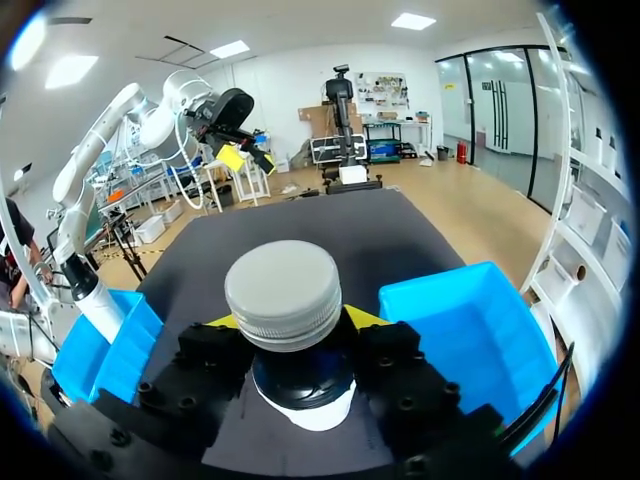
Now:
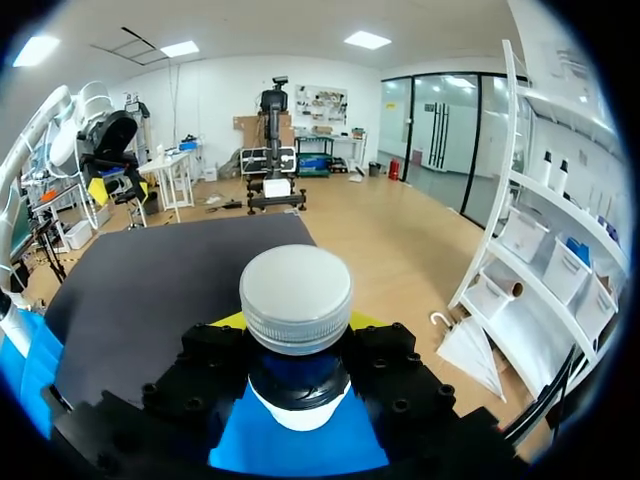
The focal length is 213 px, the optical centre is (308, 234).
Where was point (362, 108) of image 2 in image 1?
[422, 91]
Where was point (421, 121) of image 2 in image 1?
[481, 101]
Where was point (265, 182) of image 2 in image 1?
[341, 169]
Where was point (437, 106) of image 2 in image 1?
[493, 84]
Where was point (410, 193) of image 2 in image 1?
[479, 177]
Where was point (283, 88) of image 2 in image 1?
[345, 76]
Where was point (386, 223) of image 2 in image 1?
[460, 207]
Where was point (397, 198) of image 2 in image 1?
[467, 182]
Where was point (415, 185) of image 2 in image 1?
[483, 168]
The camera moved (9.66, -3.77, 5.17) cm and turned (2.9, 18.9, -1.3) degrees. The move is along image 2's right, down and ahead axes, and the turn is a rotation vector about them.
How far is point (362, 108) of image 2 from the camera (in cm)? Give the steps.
In image 1: (422, 91)
Lens distortion: too large to triangulate
Depth ≈ 403.3 cm
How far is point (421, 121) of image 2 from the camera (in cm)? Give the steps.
In image 1: (481, 101)
Lens distortion: too large to triangulate
Depth ≈ 320.9 cm
